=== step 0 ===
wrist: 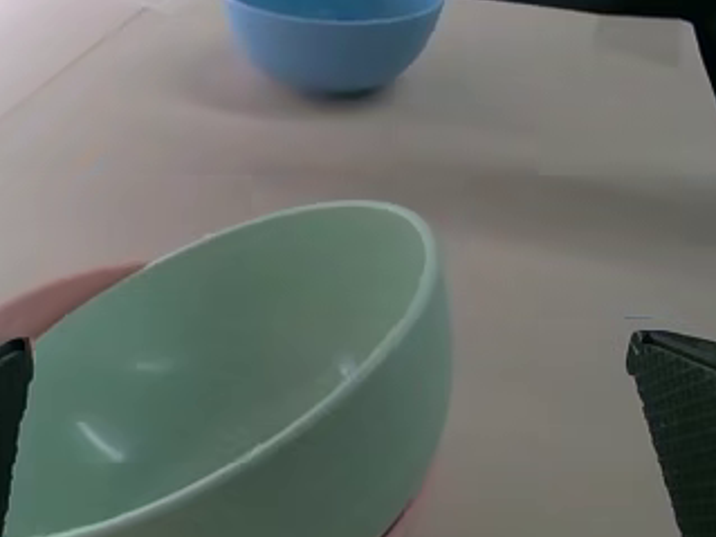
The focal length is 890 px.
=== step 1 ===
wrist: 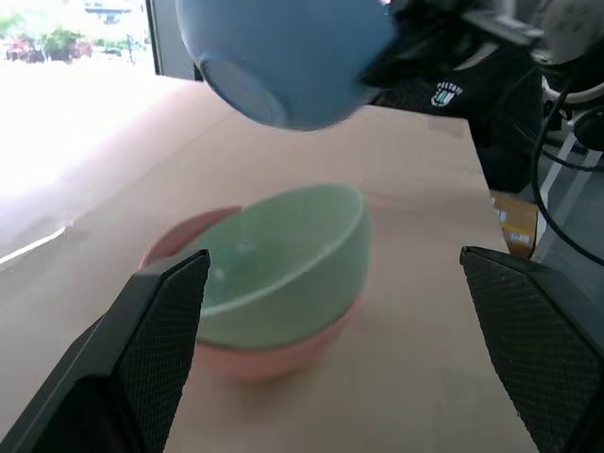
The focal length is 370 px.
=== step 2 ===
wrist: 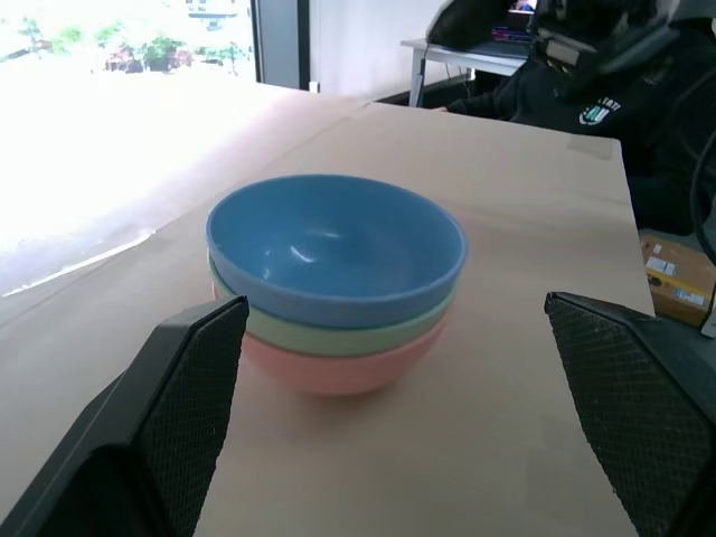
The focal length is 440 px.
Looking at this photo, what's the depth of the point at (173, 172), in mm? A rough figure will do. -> 487
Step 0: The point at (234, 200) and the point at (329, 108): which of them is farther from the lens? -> point at (329, 108)
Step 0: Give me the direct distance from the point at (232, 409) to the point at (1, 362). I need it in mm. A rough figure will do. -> 165
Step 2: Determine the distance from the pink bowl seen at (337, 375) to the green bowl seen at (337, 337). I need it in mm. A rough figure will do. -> 25
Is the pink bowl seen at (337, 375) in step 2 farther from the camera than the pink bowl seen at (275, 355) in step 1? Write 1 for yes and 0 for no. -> 1
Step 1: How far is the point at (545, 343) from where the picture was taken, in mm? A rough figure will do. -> 68
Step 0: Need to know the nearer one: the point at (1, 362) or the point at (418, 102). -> point at (1, 362)
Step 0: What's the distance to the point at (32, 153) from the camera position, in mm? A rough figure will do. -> 447
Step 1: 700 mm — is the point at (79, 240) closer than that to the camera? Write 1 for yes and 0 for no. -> 1
